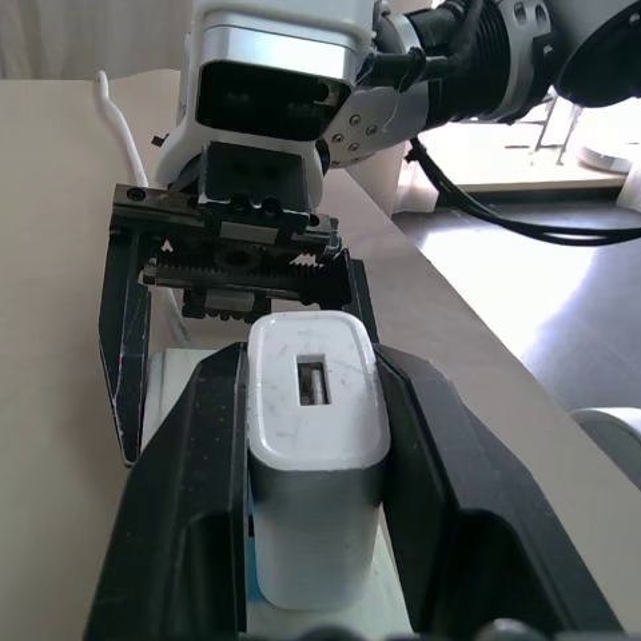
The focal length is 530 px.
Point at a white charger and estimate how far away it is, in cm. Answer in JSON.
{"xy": [317, 453], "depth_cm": 7.7}
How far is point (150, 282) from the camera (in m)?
0.18
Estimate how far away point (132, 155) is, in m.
0.38
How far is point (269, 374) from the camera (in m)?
0.09
